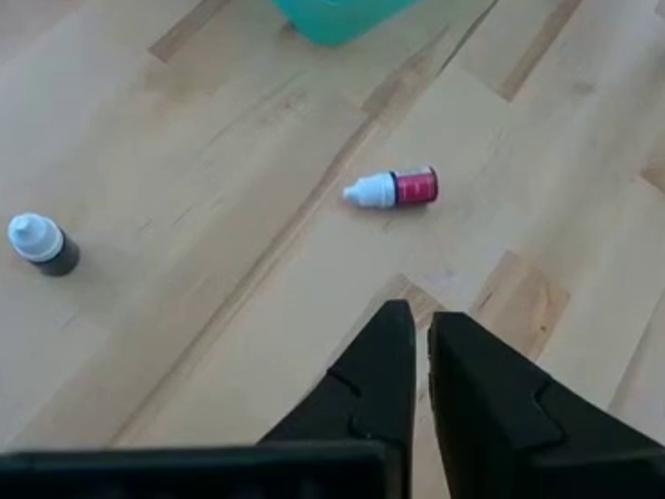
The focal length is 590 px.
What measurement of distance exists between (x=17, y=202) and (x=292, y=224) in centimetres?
12.9

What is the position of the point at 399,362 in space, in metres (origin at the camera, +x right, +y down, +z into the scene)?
(0.009, 0.015, 0.080)

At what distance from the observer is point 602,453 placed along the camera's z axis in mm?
57

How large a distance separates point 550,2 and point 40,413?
36.7 cm

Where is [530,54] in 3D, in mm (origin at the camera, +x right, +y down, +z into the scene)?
(123, -121, 350)

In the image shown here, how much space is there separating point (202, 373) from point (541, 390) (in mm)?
219

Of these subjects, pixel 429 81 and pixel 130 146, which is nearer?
pixel 130 146

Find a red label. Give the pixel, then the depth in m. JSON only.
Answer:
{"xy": [391, 188], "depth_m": 0.292}

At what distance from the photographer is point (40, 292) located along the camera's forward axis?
272 millimetres

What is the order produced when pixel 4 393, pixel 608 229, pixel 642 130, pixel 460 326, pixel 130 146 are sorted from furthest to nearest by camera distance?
pixel 642 130, pixel 608 229, pixel 130 146, pixel 4 393, pixel 460 326

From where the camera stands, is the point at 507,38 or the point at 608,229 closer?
the point at 608,229

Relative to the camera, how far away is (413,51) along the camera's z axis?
33.8 cm

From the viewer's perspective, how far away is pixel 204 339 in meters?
0.275

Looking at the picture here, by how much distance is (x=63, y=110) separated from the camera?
0.299 m

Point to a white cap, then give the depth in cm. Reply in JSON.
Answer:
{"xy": [42, 245], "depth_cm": 24.4}

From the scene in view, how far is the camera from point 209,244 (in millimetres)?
288

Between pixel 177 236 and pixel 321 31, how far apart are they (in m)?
0.137

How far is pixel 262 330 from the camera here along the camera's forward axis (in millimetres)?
280

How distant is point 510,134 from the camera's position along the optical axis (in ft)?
1.085
